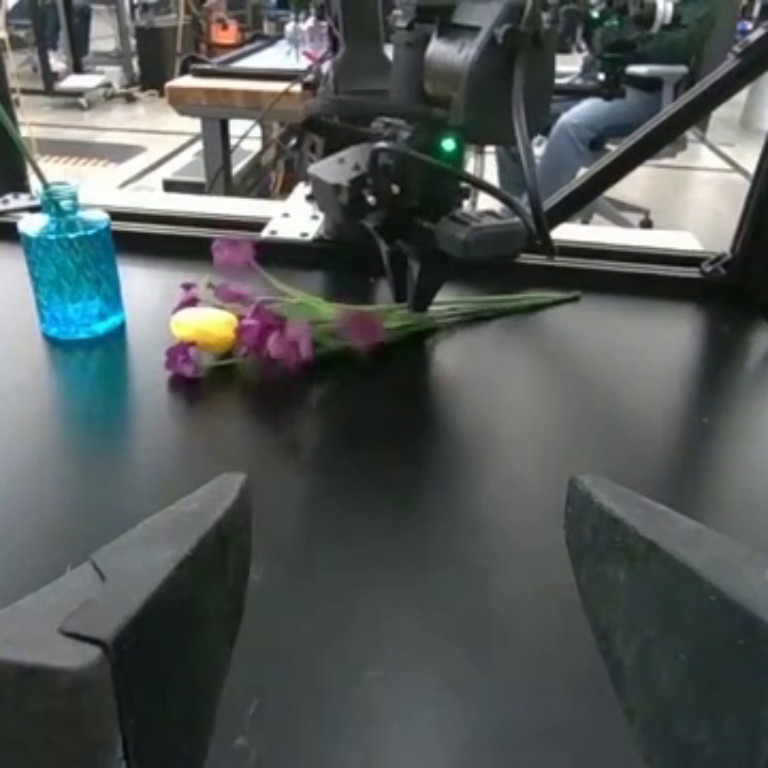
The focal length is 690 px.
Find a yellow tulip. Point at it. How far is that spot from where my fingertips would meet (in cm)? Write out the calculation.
Where the fingertips would meet: at (418, 511), depth: about 11.0 cm
Yellow tulip: at (201, 323), depth: about 47.1 cm
Forward = object depth - fingertip depth = 47.1 - 11.0 = 36.1 cm
Right of the fingertips: about -11.4 cm
Down from the fingertips: about -6.5 cm
Straight-line distance = sqrt(forward^2 + right^2 + down^2) = sqrt(36.1^2 + (-11.4)^2 + (-6.5)^2) = 38.4 cm
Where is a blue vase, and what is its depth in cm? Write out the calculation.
Location: (67, 237)
Opposite edges: (54, 183), (89, 337)
Size in pixels = sqrt((89 - 54)^2 + (337 - 183)^2) = 158 px
Real size: about 11.3 cm
Distance from the camera = focal length * real size / size in pixels = 690 * 11.3 / 158 = 49.3 cm
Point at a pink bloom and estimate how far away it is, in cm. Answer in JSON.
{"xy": [361, 331], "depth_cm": 49.4}
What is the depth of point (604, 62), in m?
1.611
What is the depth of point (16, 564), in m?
0.330
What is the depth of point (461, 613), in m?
0.314
